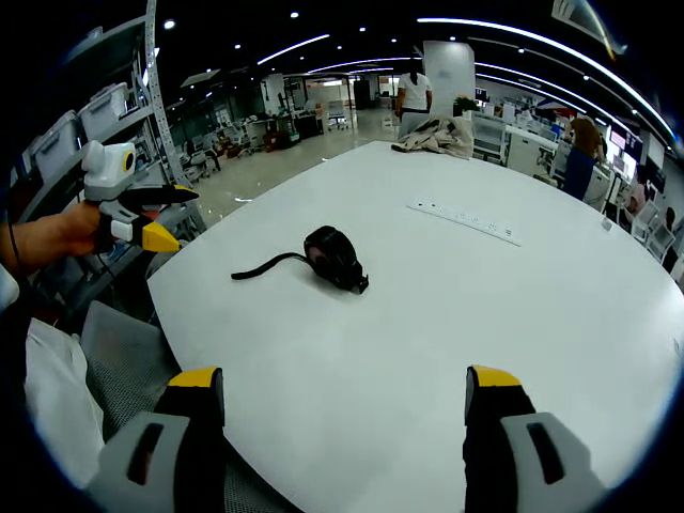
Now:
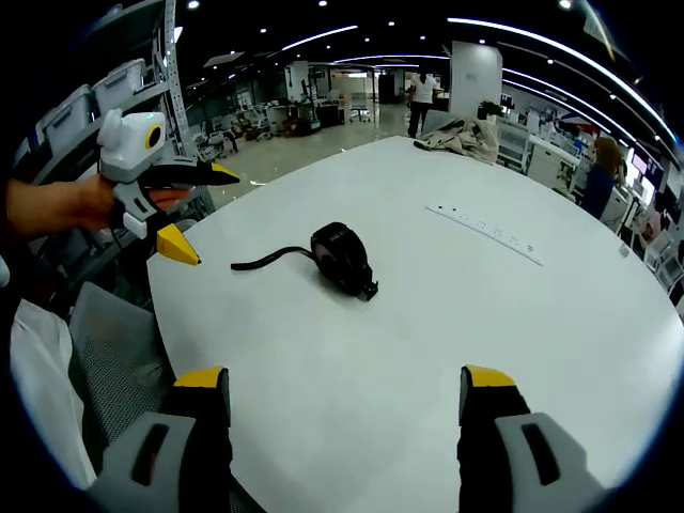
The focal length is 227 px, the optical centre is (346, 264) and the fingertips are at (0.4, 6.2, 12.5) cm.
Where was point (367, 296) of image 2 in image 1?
[359, 290]
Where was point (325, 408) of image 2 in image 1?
[325, 405]
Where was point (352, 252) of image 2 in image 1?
[342, 252]
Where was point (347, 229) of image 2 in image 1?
[336, 230]
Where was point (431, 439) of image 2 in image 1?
[434, 430]
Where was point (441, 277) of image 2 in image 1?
[427, 268]
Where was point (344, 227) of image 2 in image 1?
[333, 229]
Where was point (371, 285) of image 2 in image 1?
[362, 279]
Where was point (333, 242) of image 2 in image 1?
[325, 243]
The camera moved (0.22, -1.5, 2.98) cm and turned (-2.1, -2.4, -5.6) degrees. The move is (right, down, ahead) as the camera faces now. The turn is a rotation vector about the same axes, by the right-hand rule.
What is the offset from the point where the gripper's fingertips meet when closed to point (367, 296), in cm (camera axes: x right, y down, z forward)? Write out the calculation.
In image 1: (359, 290)
Lens distortion: small
Without the rotation = (359, 290) rotated by (2.1, 2.4, 5.6) degrees = (366, 283)
Disparity in y = 283 - 296 = -13 px
Pixels from centre = 283 - 264 = 19 px
Depth = (focal length · move down - pixels from centre · move ahead) / disparity = (227 · (-1.5) - 19 · 2.98) / (-13) = (-340.5 - 56.62) / (-13) = -397.12 / (-13) = 30.5 cm
Right of the camera ≈ 2.9 cm
Down from the camera ≈ 4.5 cm
Offset = (right, down, depth) - fingertips = (2.9, 4.5, 30.5) - (0.4, 6.2, 12.5) = (2.5, -1.7, 18.0) cm
Between the fingers? no
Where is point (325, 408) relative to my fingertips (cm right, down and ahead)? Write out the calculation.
In image 1: (325, 405)
Lens distortion: too large to triangulate
Depth by eye ≈ 21.3 cm
Right of the camera ≈ -2.3 cm
Down from the camera ≈ 16.0 cm
Offset = (right, down, depth) - fingertips = (-2.3, 16.0, 21.3) - (0.4, 6.2, 12.5) = (-2.7, 9.8, 8.8) cm
Between the fingers? no
